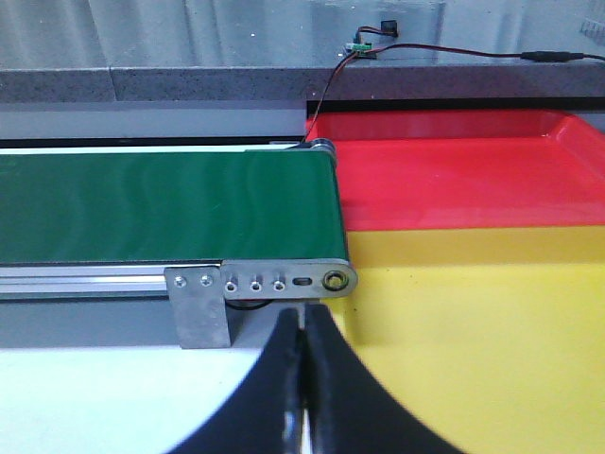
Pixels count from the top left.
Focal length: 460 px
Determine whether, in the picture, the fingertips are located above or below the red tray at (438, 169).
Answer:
Below
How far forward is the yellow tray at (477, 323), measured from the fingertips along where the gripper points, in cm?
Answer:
Around 18.0 cm
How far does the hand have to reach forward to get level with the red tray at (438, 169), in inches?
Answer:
Around 15.9 in
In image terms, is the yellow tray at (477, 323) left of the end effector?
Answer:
No
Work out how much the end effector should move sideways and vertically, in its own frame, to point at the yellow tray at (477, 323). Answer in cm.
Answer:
Right: 11.9 cm, down: 11.2 cm
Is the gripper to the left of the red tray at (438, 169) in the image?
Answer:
Yes
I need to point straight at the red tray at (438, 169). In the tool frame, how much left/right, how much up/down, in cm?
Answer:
Right: 14.7 cm, down: 6.2 cm
